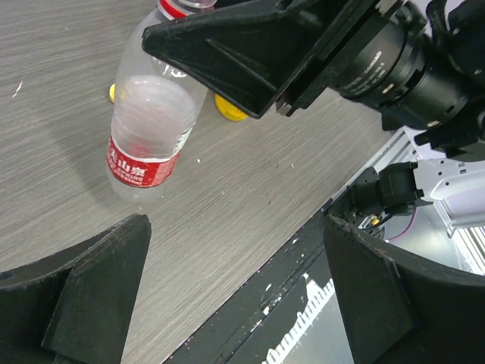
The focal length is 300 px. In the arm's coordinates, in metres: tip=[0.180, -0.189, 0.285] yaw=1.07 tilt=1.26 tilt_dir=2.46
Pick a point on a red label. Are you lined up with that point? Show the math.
Red label: pixel (133, 172)
Spot straight below the gripper: (132, 259)
Error right in the image ≈ -0.032 m
Error up in the image ≈ 0.063 m
Image right, in the arm's axes = (cos(yaw), sin(yaw)) = (cos(1.07), sin(1.07)) = (0.480, 0.877)
Image up, in the arm's axes = (-sin(yaw), cos(yaw)) = (-0.877, 0.480)
Move = error right × image right + error up × image up = -0.032 × (0.480, 0.877) + 0.063 × (-0.877, 0.480) = (-0.071, 0.002) m
New position = tip + move = (0.180, -0.189) + (-0.071, 0.002) = (0.109, -0.187) m
Length of the move = √((-0.071)² + 0.002²) = 0.071 m
Lined up (within 0.02 m)? 0.071 ≥ 0.02, so no
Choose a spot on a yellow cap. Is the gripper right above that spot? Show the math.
Yellow cap: pixel (228, 111)
Spot straight below the gripper: (132, 259)
Error right in the image ≈ 0.119 m
Error up in the image ≈ 0.236 m
Image right, in the arm's axes = (cos(yaw), sin(yaw)) = (cos(1.07), sin(1.07)) = (0.480, 0.877)
Image up, in the arm's axes = (-sin(yaw), cos(yaw)) = (-0.877, 0.480)
Move = error right × image right + error up × image up = 0.119 × (0.480, 0.877) + 0.236 × (-0.877, 0.480) = (-0.150, 0.218) m
New position = tip + move = (0.180, -0.189) + (-0.150, 0.218) = (0.030, 0.029) m
Length of the move = √((-0.150)² + 0.218²) = 0.265 m
Lined up (within 0.02 m)? 0.265 ≥ 0.02, so no
